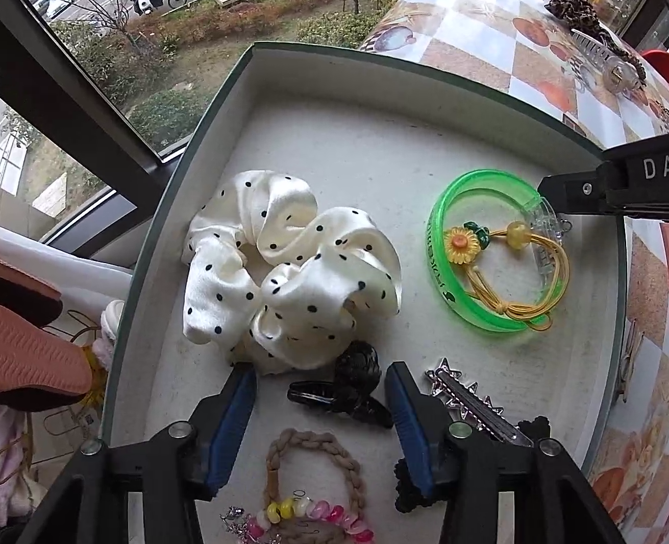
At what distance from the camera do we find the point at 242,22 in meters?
1.580

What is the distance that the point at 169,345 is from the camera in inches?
5.13

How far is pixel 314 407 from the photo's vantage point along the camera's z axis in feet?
0.397

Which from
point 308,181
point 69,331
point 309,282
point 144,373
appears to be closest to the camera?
point 309,282

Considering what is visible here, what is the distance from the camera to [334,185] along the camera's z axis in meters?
0.146

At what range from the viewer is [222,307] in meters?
0.096

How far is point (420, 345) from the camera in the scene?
5.06 inches

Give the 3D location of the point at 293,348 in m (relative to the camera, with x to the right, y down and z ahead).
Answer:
(-0.014, 0.026, 0.103)

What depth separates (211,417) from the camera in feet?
0.252

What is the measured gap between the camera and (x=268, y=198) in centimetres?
11.6

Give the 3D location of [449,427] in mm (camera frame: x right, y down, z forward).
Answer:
(31, 41, 72)

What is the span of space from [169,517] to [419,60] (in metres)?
0.246

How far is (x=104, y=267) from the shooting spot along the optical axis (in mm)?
519

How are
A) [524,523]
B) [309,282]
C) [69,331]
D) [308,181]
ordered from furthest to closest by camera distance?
[69,331] > [308,181] > [309,282] > [524,523]

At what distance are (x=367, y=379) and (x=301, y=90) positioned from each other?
15.3 centimetres

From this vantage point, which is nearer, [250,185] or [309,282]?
[309,282]

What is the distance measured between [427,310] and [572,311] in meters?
0.087

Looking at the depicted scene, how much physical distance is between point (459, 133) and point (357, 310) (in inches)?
4.71

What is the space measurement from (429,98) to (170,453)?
182mm

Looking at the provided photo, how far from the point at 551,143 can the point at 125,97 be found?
2392mm

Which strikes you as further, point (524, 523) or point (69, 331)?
point (69, 331)

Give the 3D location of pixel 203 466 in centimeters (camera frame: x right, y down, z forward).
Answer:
(-3.1, 4.6, 6.0)
